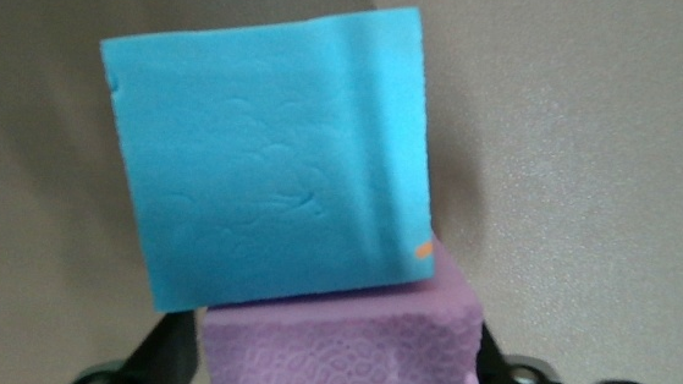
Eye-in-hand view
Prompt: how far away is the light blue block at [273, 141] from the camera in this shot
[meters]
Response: 0.095 m

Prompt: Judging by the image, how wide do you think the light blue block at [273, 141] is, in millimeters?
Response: 61 mm

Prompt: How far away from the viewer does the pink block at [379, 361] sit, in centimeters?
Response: 10.3 cm

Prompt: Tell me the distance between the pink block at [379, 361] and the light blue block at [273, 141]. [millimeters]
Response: 53 mm

